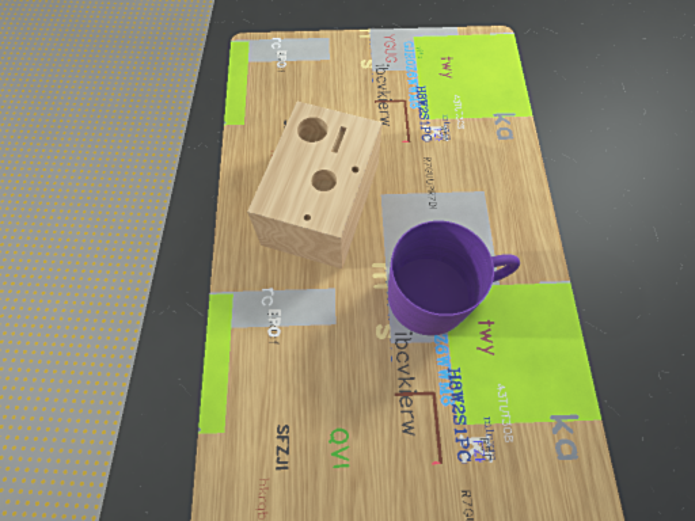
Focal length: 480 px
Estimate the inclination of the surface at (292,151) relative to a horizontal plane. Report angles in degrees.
0°
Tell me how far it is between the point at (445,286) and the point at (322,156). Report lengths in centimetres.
18 centimeters
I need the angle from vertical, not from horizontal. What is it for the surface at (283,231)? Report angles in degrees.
0°
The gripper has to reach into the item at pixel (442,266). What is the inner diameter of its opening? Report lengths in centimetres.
9 centimeters
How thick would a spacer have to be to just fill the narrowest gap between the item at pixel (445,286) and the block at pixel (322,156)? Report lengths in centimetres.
5 centimeters
